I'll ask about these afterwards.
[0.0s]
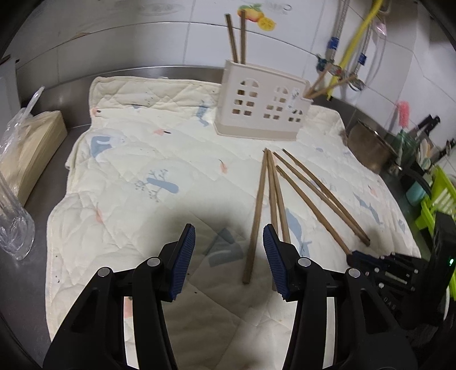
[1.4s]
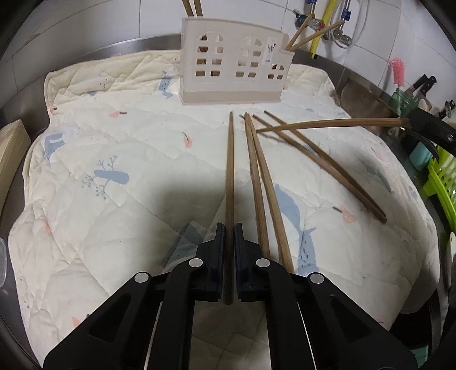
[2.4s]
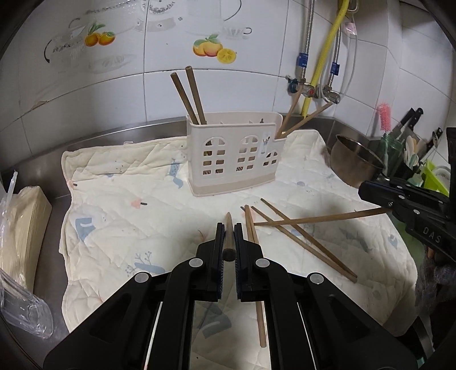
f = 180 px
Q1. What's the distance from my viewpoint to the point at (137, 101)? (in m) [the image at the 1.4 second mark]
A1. 0.247 m

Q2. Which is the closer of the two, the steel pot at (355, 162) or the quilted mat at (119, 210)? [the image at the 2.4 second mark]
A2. the quilted mat

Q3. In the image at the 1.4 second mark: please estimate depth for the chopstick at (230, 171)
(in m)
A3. 0.170 m

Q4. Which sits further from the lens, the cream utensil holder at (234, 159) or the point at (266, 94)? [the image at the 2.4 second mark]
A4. the point at (266, 94)

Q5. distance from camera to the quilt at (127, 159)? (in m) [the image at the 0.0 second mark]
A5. 0.235 m

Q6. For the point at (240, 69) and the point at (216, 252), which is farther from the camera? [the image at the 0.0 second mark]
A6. the point at (240, 69)

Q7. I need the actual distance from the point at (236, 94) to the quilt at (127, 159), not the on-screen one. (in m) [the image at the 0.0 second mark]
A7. 0.208 m

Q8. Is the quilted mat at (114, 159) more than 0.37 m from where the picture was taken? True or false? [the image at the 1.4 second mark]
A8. false

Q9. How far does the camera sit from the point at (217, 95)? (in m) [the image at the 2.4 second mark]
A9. 0.367 m

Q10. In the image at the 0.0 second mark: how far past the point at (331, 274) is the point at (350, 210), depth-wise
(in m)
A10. 0.184 m

